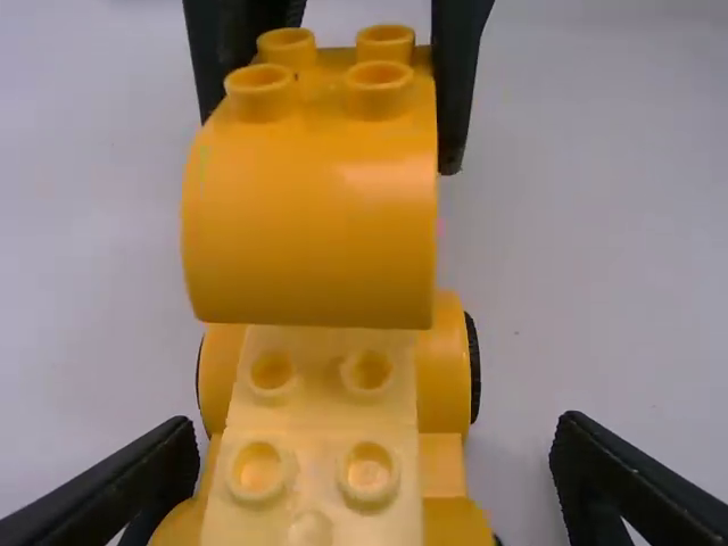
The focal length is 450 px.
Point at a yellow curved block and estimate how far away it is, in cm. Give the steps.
Position in the image: (309, 193)
Edge pixels: (185, 175), (434, 182)
Size in the image = √((434 − 185)² + (182 − 175)²) = 249 px
Real size ≈ 3.1 cm
Distance from the camera = focal length × real size / size in the image = 450 × 3.1 / 249 = 5.6 cm
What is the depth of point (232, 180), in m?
0.054
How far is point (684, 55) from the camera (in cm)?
23.9
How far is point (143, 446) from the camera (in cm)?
7.6
